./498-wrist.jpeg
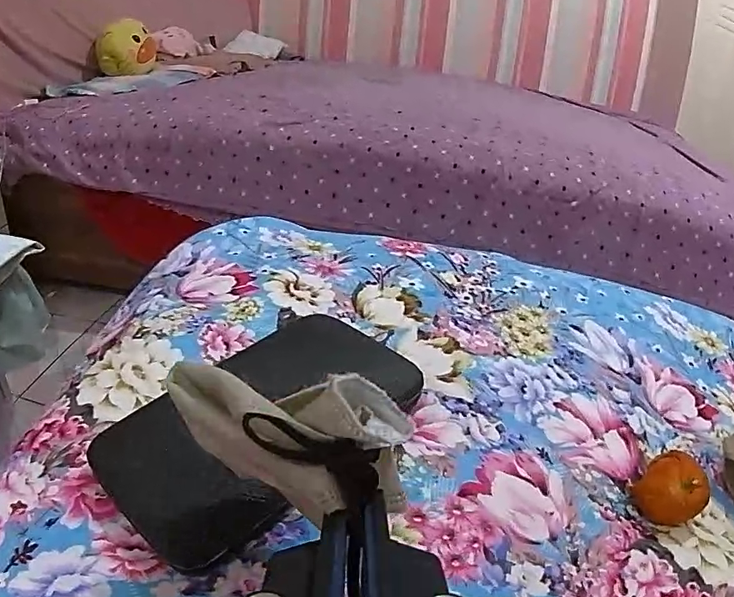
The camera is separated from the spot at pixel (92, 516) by 0.173 meters.
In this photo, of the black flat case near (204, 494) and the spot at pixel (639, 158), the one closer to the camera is the black flat case near (204, 494).
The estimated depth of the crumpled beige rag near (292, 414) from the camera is 0.123 meters.
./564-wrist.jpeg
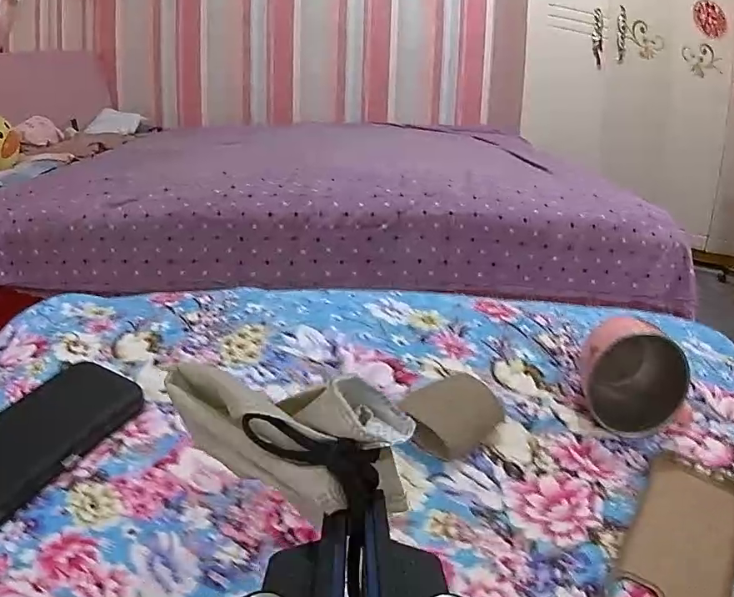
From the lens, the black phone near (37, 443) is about 0.264 meters away.
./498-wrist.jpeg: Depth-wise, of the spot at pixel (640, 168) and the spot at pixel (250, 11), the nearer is the spot at pixel (640, 168).
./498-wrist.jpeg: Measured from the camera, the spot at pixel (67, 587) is 0.143 meters away.
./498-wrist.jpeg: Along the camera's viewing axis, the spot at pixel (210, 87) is 1.346 meters out.
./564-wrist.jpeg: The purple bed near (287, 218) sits 0.974 meters from the camera.
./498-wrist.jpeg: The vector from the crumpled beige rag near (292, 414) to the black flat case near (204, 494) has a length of 0.086 meters.
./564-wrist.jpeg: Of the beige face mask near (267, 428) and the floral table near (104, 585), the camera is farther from the floral table.
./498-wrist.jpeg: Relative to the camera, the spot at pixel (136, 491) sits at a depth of 0.176 meters.
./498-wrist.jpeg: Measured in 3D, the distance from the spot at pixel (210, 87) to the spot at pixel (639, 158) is 1.136 meters.
